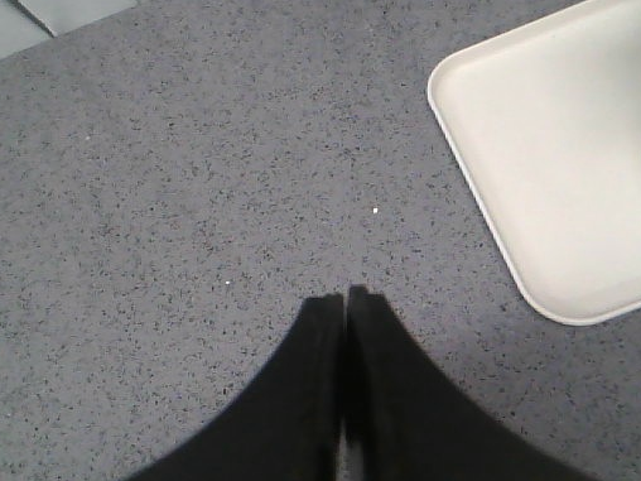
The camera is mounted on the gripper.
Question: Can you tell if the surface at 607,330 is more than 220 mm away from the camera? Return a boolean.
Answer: true

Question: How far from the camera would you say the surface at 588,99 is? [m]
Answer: 0.418 m.

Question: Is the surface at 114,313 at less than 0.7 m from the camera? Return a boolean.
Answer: true

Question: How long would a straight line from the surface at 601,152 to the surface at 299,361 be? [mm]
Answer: ~367 mm

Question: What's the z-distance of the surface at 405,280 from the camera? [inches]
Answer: About 15.9 in from the camera.

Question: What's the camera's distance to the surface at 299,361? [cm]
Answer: Roughly 9.4 cm from the viewpoint.

